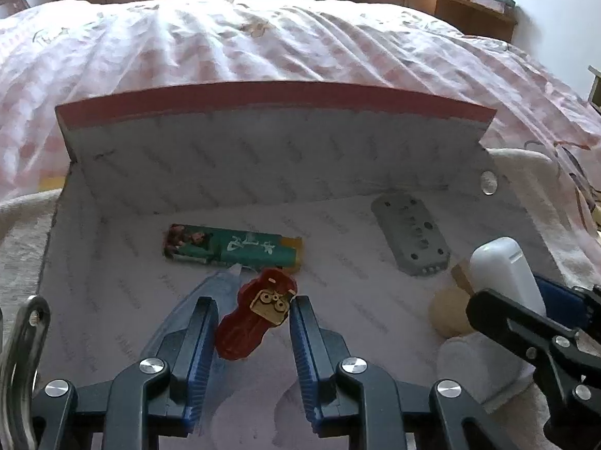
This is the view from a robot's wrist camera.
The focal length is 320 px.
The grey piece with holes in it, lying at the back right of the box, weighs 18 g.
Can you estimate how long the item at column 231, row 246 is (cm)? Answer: Roughly 7.9 cm.
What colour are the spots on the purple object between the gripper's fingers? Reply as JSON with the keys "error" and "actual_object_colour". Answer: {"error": "The object between the fingers is not purple", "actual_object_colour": "red with a yellowish patch"}
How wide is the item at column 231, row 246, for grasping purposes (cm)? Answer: Roughly 2.2 cm.
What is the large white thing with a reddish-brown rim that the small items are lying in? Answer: An open box
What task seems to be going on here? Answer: A gripper seems to be picking up a small red object from a box of assorted items.
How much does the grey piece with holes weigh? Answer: 18 g
